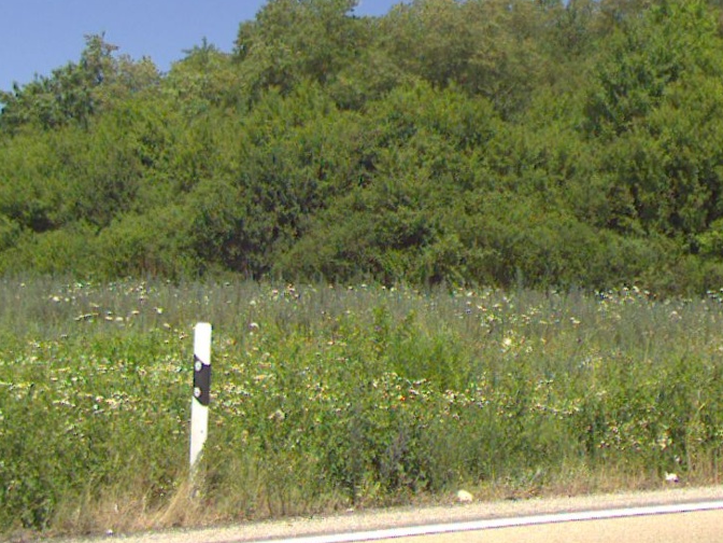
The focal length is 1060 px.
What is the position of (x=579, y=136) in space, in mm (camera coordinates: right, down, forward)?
(9326, -5622, 46639)

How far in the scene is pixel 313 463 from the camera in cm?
675

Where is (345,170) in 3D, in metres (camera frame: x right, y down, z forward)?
(-0.76, -4.34, 47.48)

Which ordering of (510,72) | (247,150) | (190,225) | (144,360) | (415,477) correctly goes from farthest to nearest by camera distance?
(510,72) > (247,150) > (190,225) > (144,360) > (415,477)

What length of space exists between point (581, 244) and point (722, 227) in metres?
5.05

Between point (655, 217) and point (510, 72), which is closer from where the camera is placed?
point (655, 217)

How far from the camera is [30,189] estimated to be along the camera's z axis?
5304 centimetres

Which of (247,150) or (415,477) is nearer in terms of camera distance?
(415,477)

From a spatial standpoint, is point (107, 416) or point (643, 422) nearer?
point (107, 416)

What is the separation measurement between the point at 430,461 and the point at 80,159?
51590 mm

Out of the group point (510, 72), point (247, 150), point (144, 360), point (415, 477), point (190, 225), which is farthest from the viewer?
point (510, 72)

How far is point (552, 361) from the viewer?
1142 centimetres

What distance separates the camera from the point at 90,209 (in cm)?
5194

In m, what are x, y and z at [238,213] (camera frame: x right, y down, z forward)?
(-5.44, -2.39, 45.86)

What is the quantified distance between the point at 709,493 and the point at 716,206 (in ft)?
120

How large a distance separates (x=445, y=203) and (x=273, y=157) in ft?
26.1

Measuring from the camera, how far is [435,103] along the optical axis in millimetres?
48459

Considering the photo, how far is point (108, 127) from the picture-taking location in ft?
187

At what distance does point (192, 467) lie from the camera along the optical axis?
6.48 meters

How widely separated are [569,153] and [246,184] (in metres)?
14.1

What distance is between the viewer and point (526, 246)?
4218 cm

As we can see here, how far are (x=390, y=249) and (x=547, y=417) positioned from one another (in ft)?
112

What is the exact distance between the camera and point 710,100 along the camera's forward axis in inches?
1662
